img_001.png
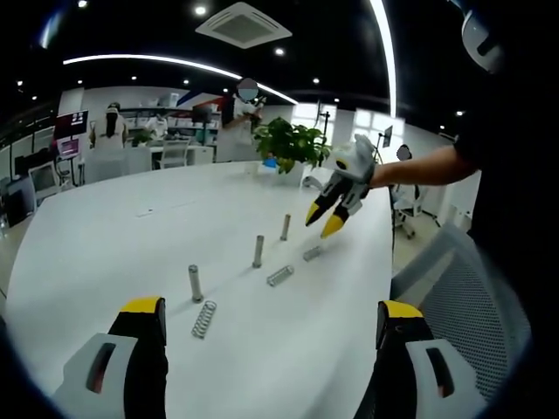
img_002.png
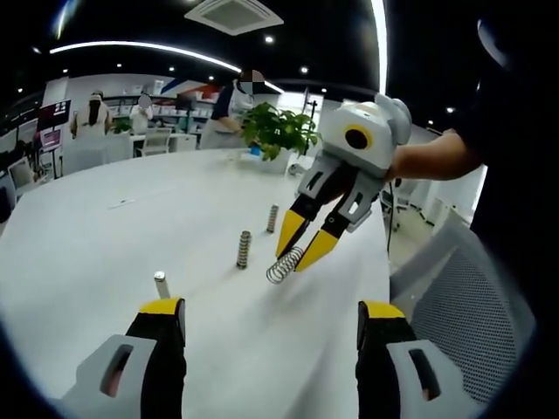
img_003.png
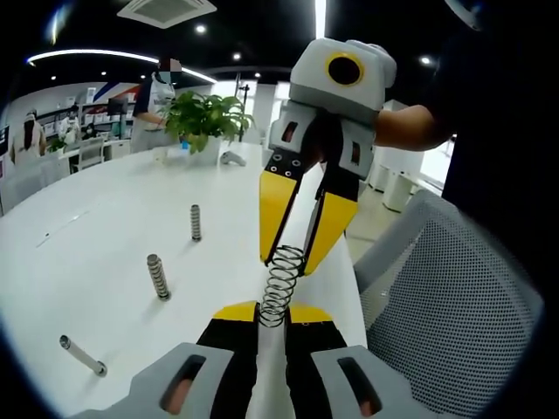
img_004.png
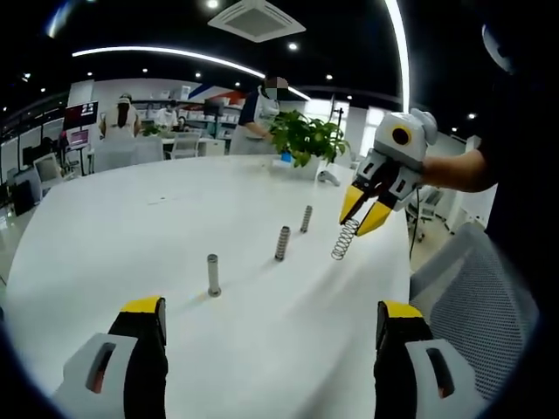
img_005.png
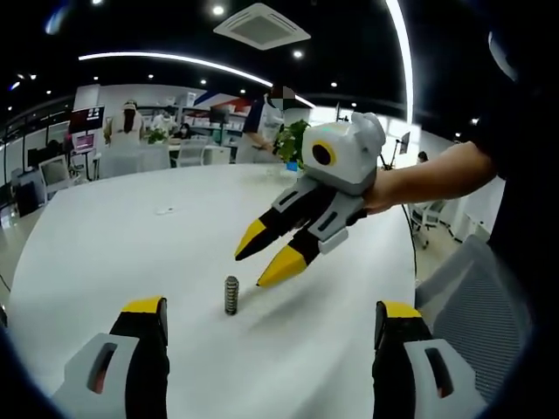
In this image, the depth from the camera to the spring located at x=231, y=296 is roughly 19 centimeters.
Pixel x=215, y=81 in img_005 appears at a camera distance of 403 centimeters.
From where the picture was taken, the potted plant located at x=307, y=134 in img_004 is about 77 centimeters away.
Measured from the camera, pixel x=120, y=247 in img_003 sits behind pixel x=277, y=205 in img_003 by 11 centimeters.
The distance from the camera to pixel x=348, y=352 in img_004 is 15 centimeters.
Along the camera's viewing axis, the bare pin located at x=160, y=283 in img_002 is 14 centimeters out.
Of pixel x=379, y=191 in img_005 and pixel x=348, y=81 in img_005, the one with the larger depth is pixel x=348, y=81 in img_005.
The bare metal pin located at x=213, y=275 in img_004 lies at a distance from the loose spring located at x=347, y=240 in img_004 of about 15 centimeters.
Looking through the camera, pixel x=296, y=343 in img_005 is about 17 centimeters away.
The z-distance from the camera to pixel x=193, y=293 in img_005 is 22 centimeters.
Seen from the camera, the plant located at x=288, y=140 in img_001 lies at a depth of 81 centimeters.
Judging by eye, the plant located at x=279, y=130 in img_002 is 75 centimeters from the camera.
